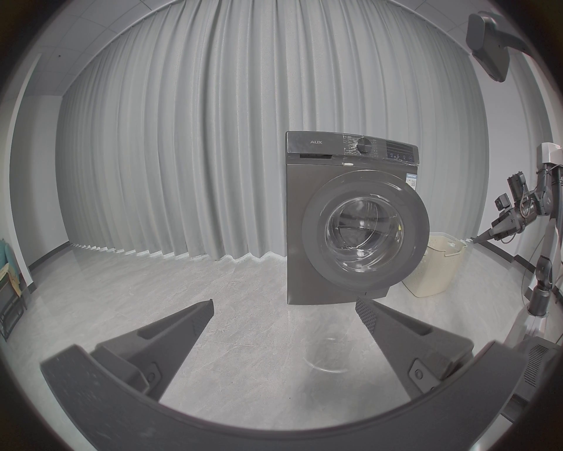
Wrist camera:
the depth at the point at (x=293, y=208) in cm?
59.2
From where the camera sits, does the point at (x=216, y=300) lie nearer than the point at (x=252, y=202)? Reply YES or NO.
YES.
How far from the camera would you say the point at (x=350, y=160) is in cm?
51.3
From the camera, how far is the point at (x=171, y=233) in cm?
117.1
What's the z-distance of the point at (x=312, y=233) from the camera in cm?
58.8
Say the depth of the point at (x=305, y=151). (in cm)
50.5
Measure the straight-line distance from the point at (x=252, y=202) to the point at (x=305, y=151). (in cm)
67.2
